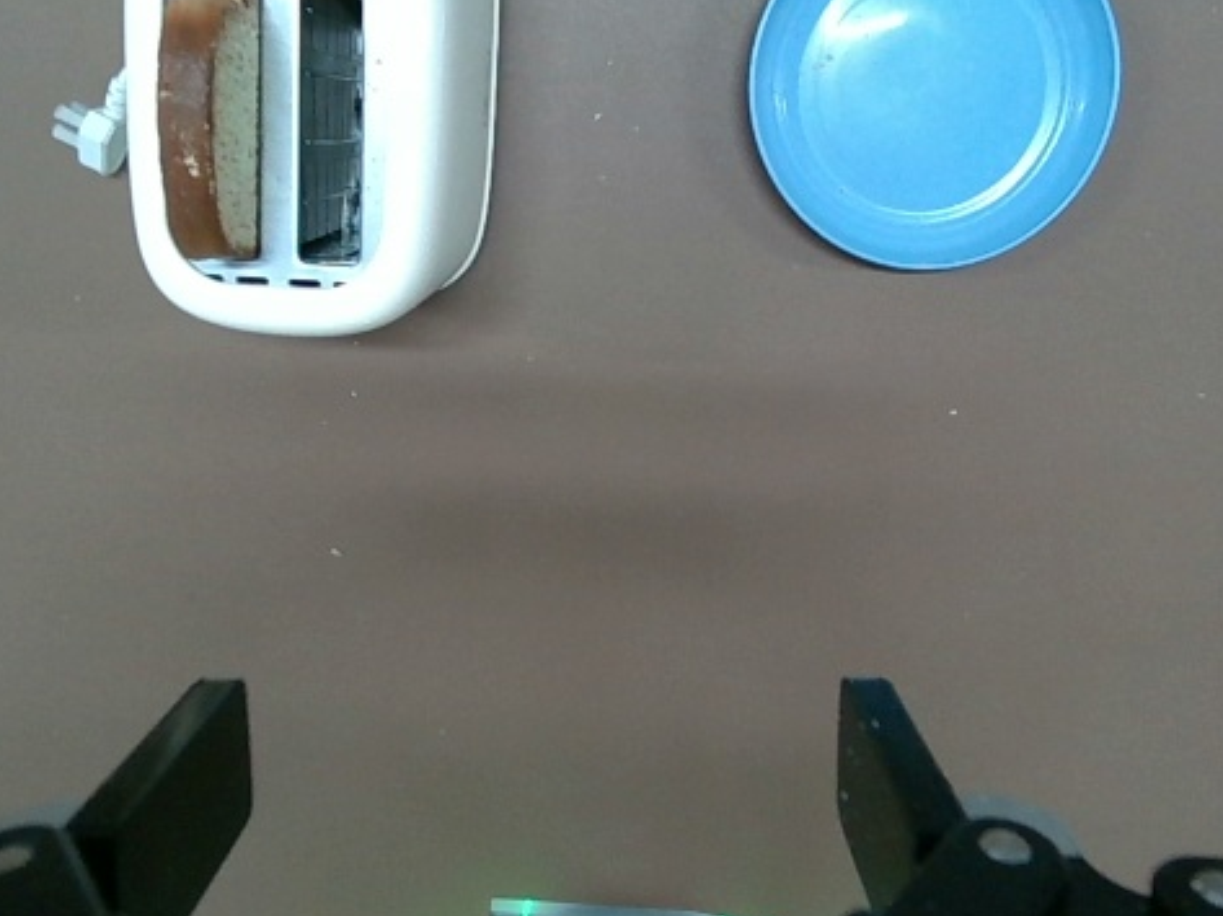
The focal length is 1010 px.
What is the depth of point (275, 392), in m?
0.59
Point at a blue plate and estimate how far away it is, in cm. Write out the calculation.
Position in the image: (939, 40)
Edge pixels: (751, 78), (1118, 78)
Apparent size = 1118 − 751 = 367 px
Actual size ≈ 19.6 cm
Distance = focal length × actual size / apparent size = 1010 × 19.6 / 367 = 53.9 cm
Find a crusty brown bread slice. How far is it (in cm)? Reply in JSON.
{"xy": [208, 32], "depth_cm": 35.1}
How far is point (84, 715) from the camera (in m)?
0.63
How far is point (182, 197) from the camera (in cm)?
35.8
